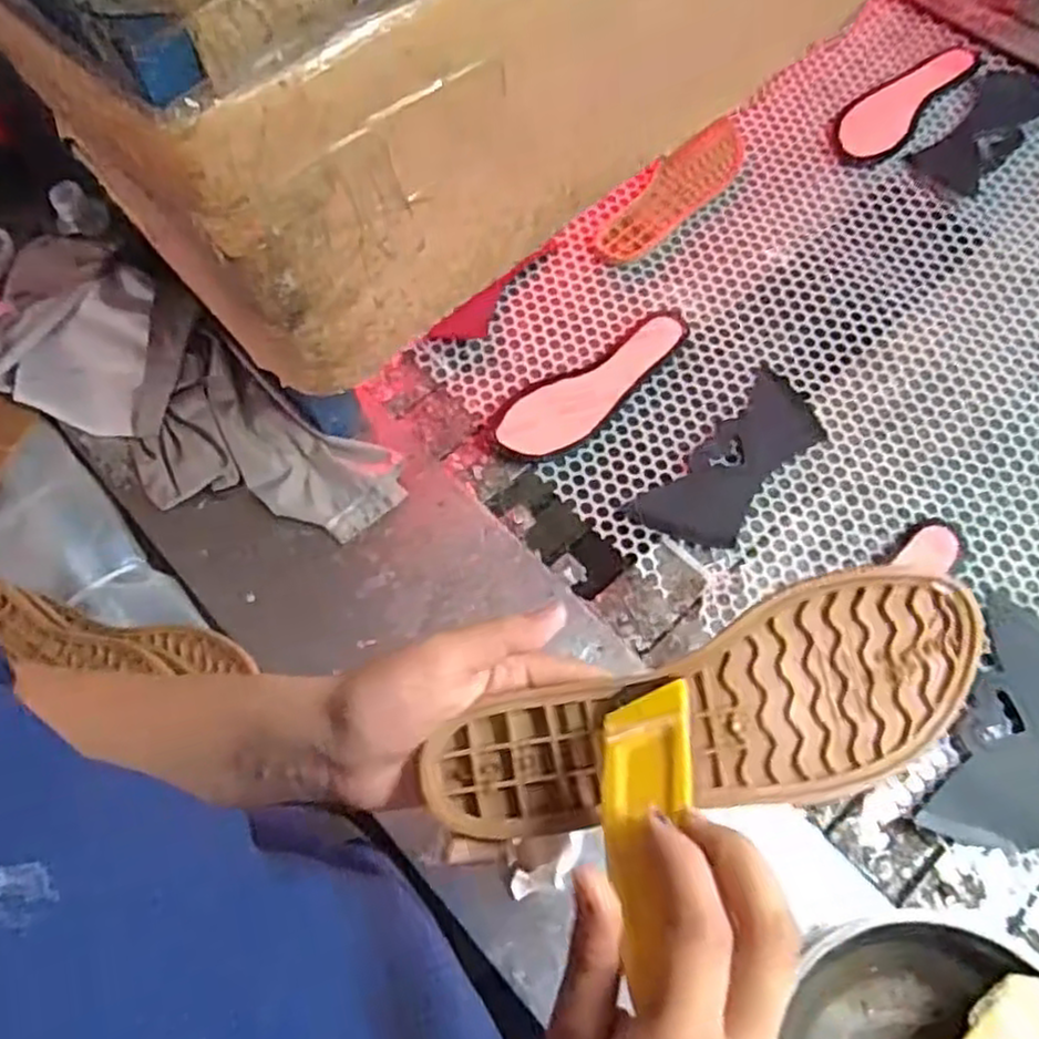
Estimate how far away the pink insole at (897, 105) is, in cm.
92.8
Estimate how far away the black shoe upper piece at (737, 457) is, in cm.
75.8
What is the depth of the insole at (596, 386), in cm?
78.9
